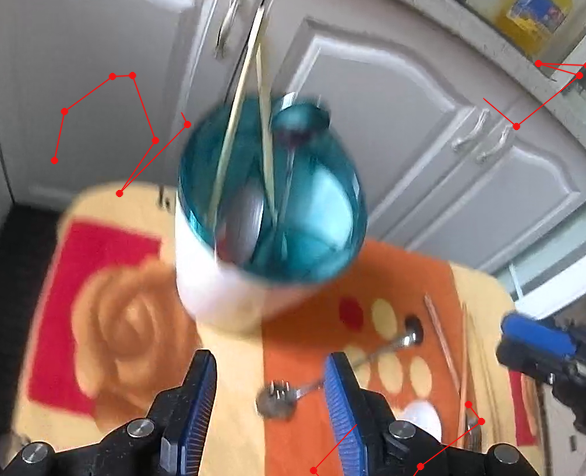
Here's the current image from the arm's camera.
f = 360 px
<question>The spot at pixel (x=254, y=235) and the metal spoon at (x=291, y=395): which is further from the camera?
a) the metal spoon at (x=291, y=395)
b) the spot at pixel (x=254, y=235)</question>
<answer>a</answer>
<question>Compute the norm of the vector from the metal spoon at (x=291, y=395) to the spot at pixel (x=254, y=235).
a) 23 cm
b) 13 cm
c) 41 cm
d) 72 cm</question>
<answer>b</answer>
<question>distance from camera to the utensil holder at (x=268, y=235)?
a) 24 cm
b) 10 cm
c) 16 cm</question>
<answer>a</answer>
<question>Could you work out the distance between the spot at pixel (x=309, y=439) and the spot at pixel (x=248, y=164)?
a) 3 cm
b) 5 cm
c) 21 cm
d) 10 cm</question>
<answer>c</answer>
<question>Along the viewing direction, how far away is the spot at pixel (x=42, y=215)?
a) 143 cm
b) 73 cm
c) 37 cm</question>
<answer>b</answer>
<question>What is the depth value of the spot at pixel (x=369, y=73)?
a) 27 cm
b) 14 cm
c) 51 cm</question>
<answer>c</answer>
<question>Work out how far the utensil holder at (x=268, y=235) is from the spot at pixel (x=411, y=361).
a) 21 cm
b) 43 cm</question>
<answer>a</answer>
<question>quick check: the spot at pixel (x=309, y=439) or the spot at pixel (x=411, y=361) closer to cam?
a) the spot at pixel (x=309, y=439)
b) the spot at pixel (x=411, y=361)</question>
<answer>a</answer>
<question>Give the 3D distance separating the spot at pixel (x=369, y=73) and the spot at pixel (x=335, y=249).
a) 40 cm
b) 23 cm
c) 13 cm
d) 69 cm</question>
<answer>a</answer>
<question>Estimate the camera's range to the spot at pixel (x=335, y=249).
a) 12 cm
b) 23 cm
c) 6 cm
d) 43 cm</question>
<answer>b</answer>
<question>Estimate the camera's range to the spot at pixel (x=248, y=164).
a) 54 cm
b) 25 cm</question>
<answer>b</answer>
